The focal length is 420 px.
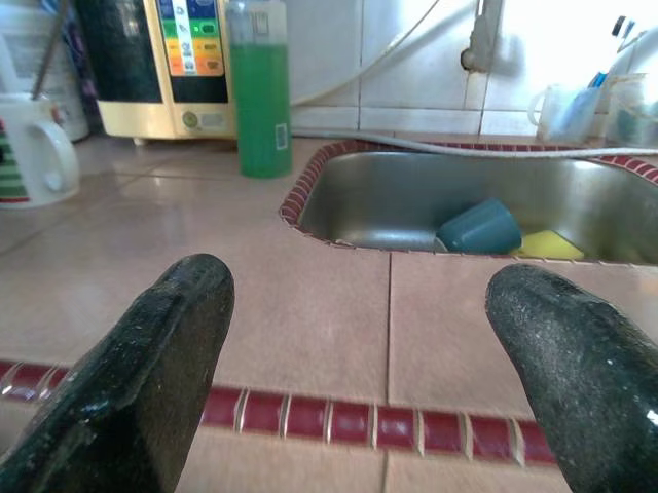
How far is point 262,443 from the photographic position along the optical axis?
0.602 feet

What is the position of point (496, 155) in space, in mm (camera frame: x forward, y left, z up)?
(573, -228, 124)

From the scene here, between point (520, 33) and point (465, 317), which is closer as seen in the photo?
point (465, 317)

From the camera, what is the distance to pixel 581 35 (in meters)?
0.580

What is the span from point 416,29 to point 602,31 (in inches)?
9.96

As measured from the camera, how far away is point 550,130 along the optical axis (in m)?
0.591

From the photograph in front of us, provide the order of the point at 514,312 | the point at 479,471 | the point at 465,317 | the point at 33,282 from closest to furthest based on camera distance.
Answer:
the point at 514,312
the point at 479,471
the point at 465,317
the point at 33,282

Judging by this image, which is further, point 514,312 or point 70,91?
point 70,91

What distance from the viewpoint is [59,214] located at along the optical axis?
0.374 metres

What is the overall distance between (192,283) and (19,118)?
37.7 centimetres

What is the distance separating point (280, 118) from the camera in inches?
17.11

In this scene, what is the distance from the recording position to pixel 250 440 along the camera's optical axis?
18.4 cm

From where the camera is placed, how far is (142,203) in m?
0.395

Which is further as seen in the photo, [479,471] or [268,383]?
[268,383]

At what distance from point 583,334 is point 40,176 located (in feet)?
1.448

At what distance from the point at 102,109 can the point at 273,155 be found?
266 mm

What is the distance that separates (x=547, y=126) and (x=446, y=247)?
23.3 cm

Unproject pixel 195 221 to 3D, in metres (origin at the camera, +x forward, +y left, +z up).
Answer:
(0.359, 0.118, 0.021)

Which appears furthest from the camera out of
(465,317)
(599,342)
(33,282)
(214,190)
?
(214,190)

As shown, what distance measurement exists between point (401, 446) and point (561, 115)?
0.563 metres

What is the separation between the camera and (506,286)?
96 millimetres

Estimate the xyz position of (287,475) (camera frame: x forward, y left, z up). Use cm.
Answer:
(19.1, 2.0, -10.7)

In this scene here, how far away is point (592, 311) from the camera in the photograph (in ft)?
0.241
